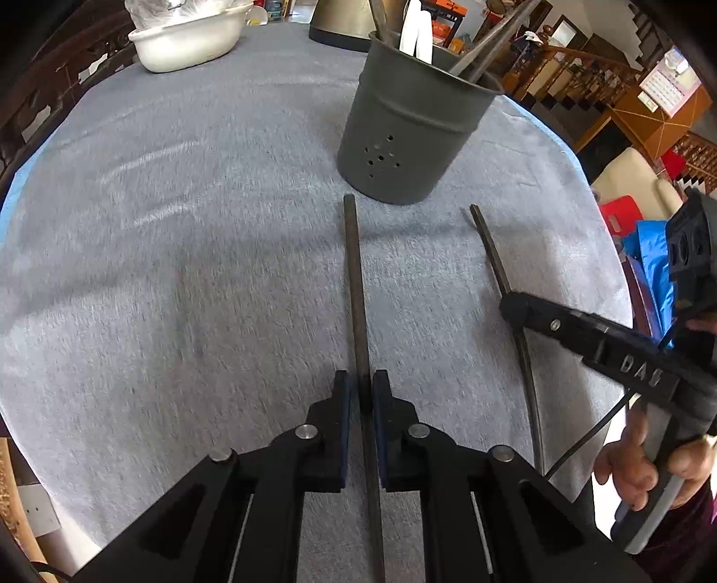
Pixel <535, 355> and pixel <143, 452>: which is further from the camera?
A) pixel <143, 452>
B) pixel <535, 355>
B
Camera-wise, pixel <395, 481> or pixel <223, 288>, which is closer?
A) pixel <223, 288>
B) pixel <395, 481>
B
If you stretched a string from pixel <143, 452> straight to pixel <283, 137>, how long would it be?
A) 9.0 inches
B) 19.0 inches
A
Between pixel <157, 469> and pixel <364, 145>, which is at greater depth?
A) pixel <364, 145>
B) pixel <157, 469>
A
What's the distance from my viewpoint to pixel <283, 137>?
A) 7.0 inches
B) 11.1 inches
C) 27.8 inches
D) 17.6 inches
A
